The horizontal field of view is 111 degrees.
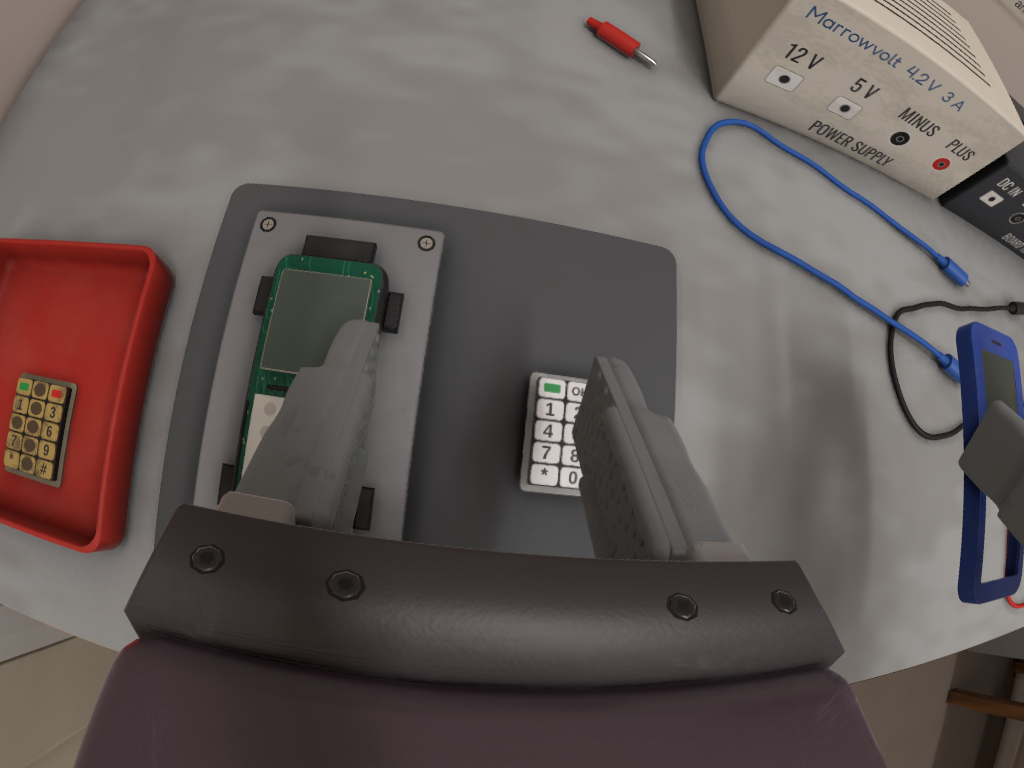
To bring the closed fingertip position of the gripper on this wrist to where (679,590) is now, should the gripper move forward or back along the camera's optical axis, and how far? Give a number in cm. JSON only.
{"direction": "back", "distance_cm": 8.7}

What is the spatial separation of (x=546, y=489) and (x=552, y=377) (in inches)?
1.79

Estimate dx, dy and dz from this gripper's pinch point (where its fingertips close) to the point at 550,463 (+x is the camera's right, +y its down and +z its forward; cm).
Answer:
(2.4, 3.2, 5.0)

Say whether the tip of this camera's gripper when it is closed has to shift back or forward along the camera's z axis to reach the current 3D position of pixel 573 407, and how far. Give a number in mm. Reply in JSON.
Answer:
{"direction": "forward", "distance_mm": 56}

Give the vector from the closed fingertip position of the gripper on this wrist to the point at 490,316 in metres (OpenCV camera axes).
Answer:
(0.000, -0.028, 0.072)

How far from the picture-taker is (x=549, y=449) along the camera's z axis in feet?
0.668

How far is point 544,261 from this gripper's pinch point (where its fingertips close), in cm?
10.2

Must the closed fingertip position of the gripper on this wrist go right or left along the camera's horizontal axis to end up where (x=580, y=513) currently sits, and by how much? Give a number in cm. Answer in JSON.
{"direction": "right", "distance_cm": 3.7}

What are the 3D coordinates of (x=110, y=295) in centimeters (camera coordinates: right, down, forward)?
(-18.7, -4.1, 19.4)

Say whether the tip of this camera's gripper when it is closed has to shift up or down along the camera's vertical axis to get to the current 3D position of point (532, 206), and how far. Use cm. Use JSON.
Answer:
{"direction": "up", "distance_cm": 8.4}

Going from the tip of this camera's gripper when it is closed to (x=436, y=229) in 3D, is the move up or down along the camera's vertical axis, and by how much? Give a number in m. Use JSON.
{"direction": "up", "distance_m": 0.069}

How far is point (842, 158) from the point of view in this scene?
0.300m

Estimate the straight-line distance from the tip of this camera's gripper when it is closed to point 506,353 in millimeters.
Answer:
71

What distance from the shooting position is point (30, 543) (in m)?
0.166

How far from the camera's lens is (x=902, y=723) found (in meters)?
1.045

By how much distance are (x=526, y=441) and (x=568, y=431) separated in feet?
0.056

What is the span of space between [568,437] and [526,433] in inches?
0.65

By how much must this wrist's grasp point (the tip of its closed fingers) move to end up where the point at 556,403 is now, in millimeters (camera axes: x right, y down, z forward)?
(26, 9, 55)

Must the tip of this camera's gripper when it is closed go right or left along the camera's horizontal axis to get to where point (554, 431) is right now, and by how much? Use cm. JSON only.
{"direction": "right", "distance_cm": 2.6}

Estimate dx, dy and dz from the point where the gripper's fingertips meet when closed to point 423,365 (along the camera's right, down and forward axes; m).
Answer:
(-0.025, -0.006, 0.049)
